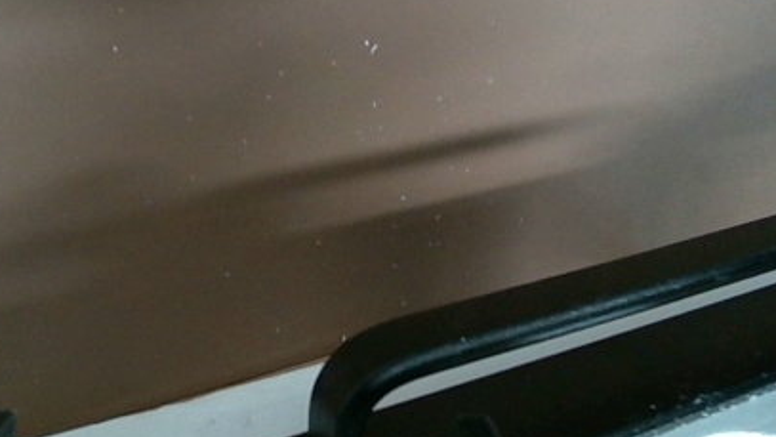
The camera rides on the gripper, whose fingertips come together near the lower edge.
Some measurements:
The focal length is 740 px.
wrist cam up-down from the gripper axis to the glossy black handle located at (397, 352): Up by 1.5 cm
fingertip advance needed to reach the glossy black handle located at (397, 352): 0.8 cm
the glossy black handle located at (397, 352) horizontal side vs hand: Right
